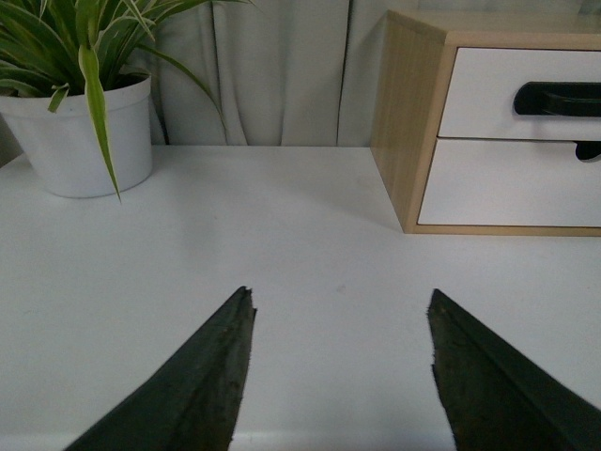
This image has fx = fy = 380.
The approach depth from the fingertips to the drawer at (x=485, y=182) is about 0.285 m.
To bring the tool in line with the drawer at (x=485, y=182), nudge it right.
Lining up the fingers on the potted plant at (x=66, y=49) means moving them 0.254 m to the left and 0.037 m up.
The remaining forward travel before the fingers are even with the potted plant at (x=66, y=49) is 0.351 m.
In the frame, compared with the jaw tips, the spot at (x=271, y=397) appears lower.
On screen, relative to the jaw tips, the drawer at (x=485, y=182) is higher.
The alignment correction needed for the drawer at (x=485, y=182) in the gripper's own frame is 0.184 m to the right and 0.085 m down.
